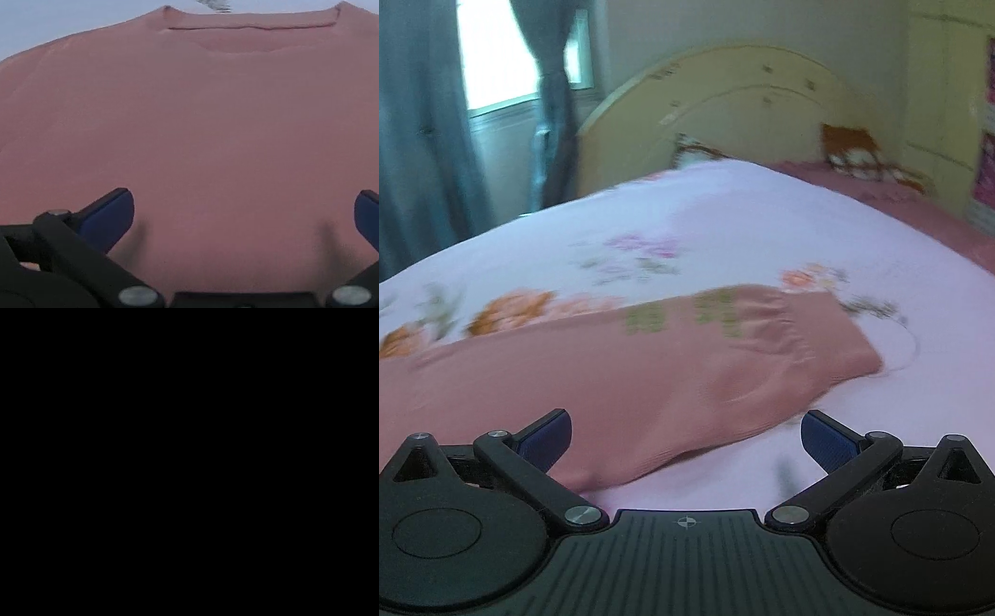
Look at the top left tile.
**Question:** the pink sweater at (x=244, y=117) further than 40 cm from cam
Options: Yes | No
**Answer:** No

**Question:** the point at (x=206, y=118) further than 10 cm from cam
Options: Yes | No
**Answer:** Yes

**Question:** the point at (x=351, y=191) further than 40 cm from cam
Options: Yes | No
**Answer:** No

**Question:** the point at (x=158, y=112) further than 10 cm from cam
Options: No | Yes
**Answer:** Yes

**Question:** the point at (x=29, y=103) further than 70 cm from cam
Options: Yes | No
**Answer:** No

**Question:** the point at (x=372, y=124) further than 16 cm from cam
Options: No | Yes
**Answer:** Yes

